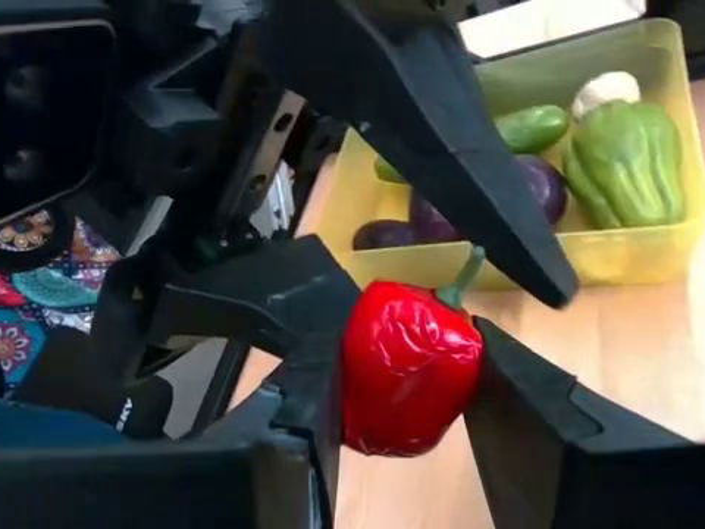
**Are the camera and the yellow basket located at 627,253 more than 0.5m apart?**
Nope.

**Estimate depth: the spot at 646,415.**
It's 0.258m away.

**What's the distance from my viewpoint to the red pepper located at 409,353?**
Looks like 0.086m.

**Camera-to-spot at 434,238 range?**
The spot at 434,238 sits about 0.323m away.

**Report the depth value at the spot at 246,313.**
About 0.124m from the camera.

**What depth would a depth sensor at the camera report for the spot at 545,134?**
0.363m, roughly.

**Which of these is closer to the viewer: the spot at 360,276 or the spot at 580,478?**
The spot at 580,478 is the nearer one.

**Roughly how far is the spot at 360,276 from the red pepper located at 409,353 in the actual scene?**
Just about 0.272m.

